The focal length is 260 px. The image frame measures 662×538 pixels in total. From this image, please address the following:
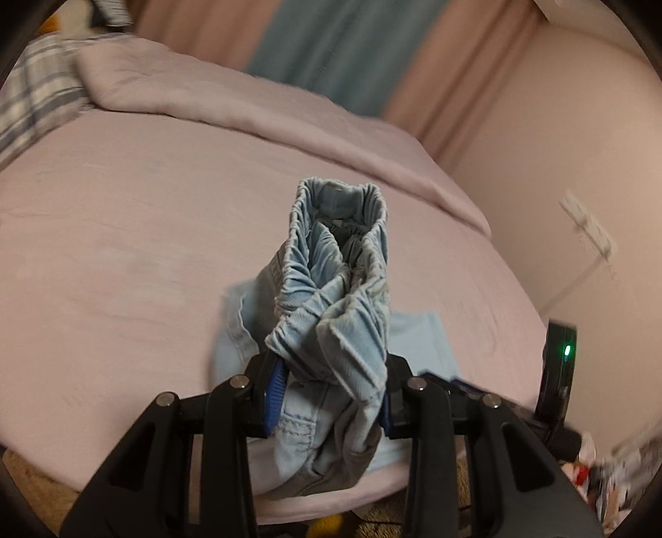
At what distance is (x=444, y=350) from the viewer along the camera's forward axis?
13.36 inches

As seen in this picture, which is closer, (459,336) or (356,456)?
(356,456)

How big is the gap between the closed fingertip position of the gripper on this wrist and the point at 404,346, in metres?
0.213

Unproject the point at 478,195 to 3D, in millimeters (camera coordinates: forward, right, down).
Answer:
(1344, 918, -472)

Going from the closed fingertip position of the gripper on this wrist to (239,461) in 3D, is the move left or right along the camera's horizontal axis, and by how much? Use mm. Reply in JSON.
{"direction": "left", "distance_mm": 21}

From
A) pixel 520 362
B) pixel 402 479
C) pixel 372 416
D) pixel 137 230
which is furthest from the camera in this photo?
pixel 520 362

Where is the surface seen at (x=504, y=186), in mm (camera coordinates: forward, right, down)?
(1172, 1014, -498)

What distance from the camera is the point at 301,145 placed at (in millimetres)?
607

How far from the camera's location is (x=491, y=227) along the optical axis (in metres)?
1.251

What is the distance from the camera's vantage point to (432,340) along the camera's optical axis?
344 millimetres

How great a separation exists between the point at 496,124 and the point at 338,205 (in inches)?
69.63

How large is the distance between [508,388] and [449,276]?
274 millimetres

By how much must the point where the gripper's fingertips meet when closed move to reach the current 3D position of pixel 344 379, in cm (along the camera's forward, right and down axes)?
(-5.5, 0.4, 0.0)

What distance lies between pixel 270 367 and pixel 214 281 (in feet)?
0.669

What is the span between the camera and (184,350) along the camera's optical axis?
0.617ft

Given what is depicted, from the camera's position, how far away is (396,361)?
0.272 feet

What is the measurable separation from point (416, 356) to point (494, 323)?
1.013 feet

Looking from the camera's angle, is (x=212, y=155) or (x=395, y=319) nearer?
(x=395, y=319)

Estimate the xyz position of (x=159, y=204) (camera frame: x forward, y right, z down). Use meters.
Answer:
(0.287, -0.240, -0.094)

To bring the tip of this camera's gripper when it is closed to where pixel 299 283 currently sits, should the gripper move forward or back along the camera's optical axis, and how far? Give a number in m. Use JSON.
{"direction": "back", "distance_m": 0.027}

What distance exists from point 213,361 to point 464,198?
1020 millimetres

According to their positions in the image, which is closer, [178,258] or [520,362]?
[178,258]

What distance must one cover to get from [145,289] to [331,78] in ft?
4.334

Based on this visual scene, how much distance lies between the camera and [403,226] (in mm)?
578

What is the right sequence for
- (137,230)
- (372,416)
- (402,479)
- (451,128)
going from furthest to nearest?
(451,128) > (137,230) > (402,479) > (372,416)

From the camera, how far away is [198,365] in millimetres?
186

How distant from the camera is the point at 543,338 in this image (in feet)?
1.954
